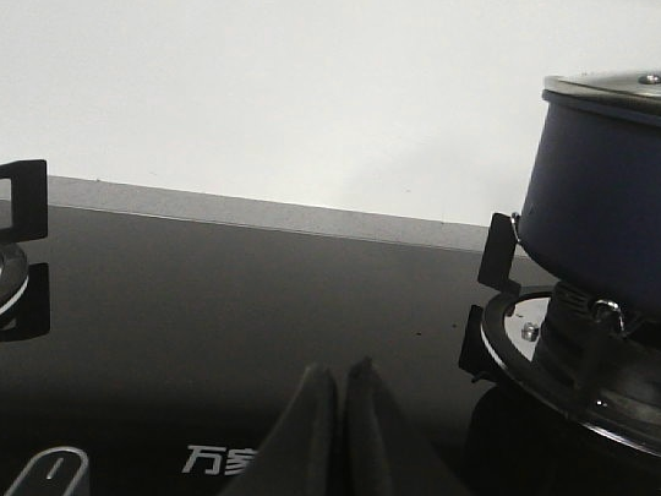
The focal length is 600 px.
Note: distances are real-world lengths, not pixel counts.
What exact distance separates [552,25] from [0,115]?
0.484 metres

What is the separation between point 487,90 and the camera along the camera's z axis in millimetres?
540

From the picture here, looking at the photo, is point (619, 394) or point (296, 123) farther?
point (296, 123)

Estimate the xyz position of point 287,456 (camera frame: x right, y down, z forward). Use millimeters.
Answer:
(-6, 28, 81)

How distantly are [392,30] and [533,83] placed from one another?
0.451ft

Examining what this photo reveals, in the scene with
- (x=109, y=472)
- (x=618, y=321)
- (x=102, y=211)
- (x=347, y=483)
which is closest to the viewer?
(x=347, y=483)

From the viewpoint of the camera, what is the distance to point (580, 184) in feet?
0.894

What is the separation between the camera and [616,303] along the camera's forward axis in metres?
0.268

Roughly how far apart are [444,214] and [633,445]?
0.334 m

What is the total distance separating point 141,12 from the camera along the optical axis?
500 millimetres

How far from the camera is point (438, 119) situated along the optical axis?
1.795ft

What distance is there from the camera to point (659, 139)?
0.241m

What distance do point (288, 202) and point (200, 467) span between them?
0.356 meters

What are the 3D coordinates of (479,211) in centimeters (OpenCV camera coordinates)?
(14.4, -3.6, 58.2)

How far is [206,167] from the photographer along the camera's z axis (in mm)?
551

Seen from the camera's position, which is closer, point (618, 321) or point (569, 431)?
point (618, 321)

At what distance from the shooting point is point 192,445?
0.248m

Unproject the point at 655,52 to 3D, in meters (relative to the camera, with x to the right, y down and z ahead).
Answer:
(0.294, -0.177, 0.542)

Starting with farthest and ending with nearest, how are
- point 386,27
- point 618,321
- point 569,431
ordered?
point 386,27, point 569,431, point 618,321

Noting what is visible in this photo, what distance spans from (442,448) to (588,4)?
1.430 feet

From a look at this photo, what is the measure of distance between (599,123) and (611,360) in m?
0.116

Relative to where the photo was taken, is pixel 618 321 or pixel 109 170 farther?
pixel 109 170

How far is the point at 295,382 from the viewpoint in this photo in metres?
0.300
